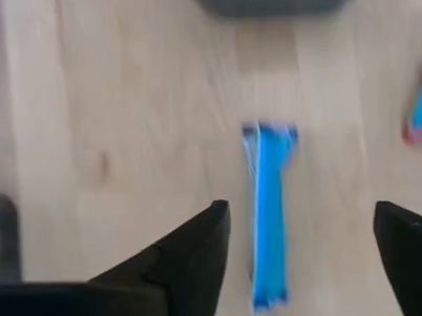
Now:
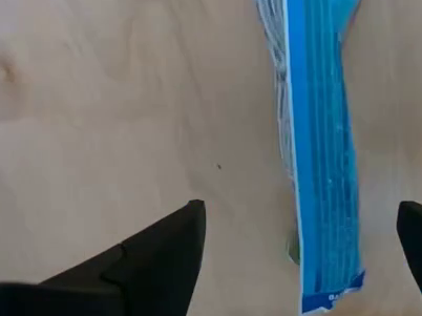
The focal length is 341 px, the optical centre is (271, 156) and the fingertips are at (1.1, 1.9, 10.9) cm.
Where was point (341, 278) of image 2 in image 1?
[276, 290]
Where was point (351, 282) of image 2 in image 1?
[280, 294]
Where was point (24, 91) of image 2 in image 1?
[111, 180]
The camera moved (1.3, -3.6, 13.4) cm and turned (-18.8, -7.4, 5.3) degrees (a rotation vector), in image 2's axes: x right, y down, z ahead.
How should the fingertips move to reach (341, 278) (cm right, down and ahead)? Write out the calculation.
In image 1: (276, 290)
Lens distortion: small
Corrected for the turn = (276, 290) rotated by (18.8, 7.4, -5.3) degrees = (326, 170)
Parallax in y = 170 - 278 = -108 px
Pixels from centre = 170 - 156 = 14 px
Depth = (focal length × move down - pixels from centre × move ahead) / parallax = (341 × (-3.6) - 14 × 13.4) / (-108) = (-1227.6 - 187.6) / (-108) = -1415.2 / (-108) = 13.1 cm
Right of the camera = (x - centre x) × depth / focal length = (341 - 271) × 13.1 / 341 = 2.7 cm
Down from the camera = (y - centre y) × depth / focal length = (278 - 156) × 13.1 / 341 = 4.7 cm
Offset = (right, down, depth) - fingertips = (2.7, 4.7, 13.1) - (1.1, 1.9, 10.9) = (1.6, 2.8, 2.2) cm
Between the fingers? no
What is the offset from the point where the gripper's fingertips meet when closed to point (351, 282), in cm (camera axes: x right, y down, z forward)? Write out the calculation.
In image 1: (280, 294)
Lens distortion: small
Corrected for the turn = (280, 294) rotated by (18.8, 7.4, -5.3) degrees = (330, 173)
Parallax in y = 173 - 282 = -109 px
Pixels from centre = 173 - 156 = 17 px
Depth = (focal length × move down - pixels from centre × move ahead) / parallax = (341 × (-3.6) - 17 × 13.4) / (-109) = (-1227.6 - 227.8) / (-109) = -1455.4 / (-109) = 13.4 cm
Right of the camera = (x - centre x) × depth / focal length = (351 - 271) × 13.4 / 341 = 3.1 cm
Down from the camera = (y - centre y) × depth / focal length = (282 - 156) × 13.4 / 341 = 5.0 cm
Offset = (right, down, depth) - fingertips = (3.1, 5.0, 13.4) - (1.1, 1.9, 10.9) = (2.0, 3.1, 2.5) cm
Between the fingers? no
